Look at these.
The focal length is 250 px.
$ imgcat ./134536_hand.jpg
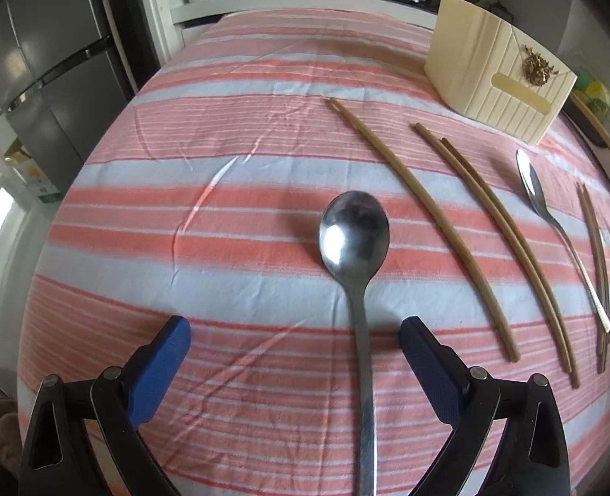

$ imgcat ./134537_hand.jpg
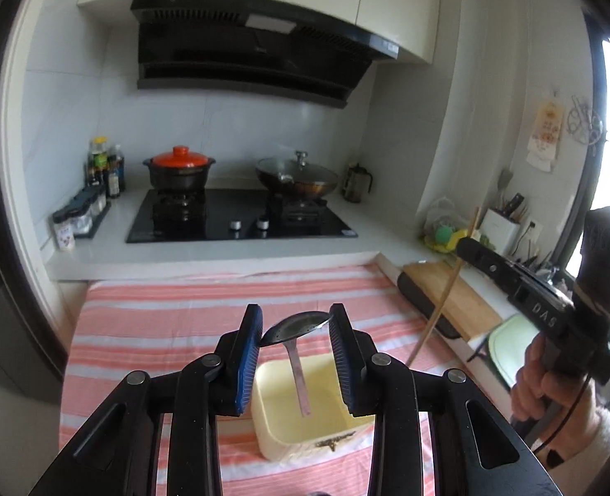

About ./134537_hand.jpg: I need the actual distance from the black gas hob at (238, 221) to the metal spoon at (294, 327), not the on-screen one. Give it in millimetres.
667 millimetres
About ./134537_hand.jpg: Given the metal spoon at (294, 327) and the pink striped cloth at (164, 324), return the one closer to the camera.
the metal spoon
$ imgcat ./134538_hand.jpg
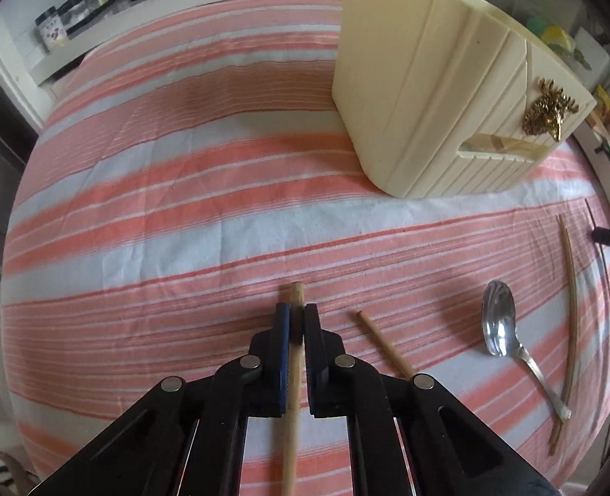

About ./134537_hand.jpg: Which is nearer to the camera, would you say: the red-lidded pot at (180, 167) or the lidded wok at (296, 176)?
the red-lidded pot
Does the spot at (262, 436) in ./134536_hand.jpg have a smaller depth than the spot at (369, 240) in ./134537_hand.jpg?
yes
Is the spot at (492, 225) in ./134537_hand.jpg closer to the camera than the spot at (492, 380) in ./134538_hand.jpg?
no
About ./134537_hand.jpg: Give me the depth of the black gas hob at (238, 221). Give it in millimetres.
735 millimetres
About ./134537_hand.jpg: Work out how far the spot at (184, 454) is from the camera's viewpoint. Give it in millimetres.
41 millimetres
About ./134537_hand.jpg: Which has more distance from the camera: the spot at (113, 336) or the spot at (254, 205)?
the spot at (254, 205)
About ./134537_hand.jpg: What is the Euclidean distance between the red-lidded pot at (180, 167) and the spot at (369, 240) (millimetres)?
669 millimetres
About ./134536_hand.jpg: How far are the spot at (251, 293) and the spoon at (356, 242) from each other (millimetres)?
54 millimetres
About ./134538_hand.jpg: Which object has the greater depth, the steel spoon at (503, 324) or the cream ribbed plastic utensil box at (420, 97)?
the steel spoon
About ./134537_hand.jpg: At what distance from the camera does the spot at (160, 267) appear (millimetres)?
554 millimetres
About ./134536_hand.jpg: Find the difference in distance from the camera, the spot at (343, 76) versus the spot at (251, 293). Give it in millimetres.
99 millimetres
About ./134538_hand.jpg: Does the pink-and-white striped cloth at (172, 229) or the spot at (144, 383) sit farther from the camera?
the pink-and-white striped cloth at (172, 229)
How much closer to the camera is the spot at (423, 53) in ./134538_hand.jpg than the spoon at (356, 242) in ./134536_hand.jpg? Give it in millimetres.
47 millimetres
